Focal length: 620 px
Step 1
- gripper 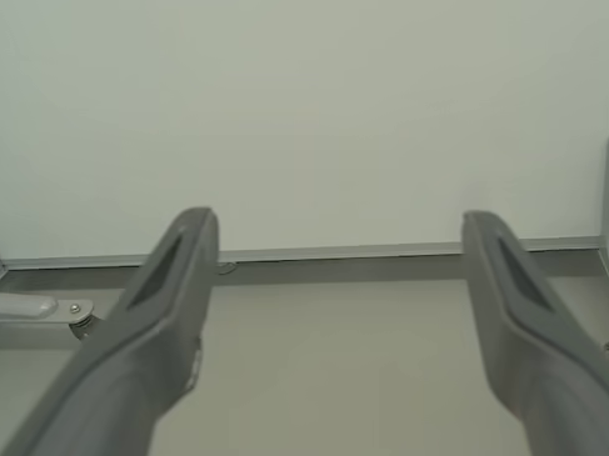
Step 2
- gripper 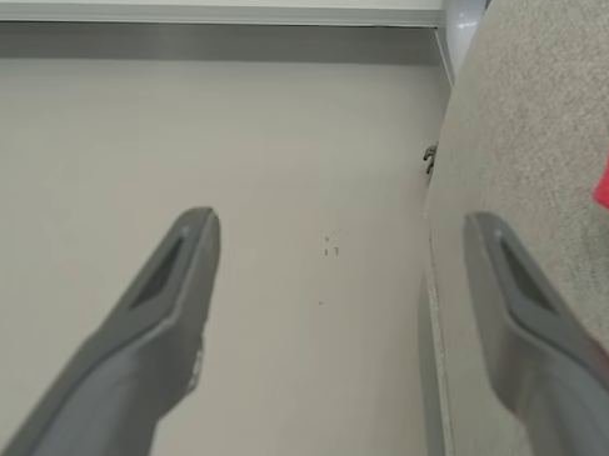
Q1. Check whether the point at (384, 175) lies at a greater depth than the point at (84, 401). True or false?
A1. true

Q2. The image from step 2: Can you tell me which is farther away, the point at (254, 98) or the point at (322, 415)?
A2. the point at (254, 98)

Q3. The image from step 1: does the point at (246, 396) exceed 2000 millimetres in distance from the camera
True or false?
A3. false

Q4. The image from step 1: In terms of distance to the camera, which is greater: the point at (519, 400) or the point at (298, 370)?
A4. the point at (298, 370)

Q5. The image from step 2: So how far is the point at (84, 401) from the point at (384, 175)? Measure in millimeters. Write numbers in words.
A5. five hundred one millimetres

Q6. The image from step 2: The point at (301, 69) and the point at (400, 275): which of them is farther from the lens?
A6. the point at (301, 69)

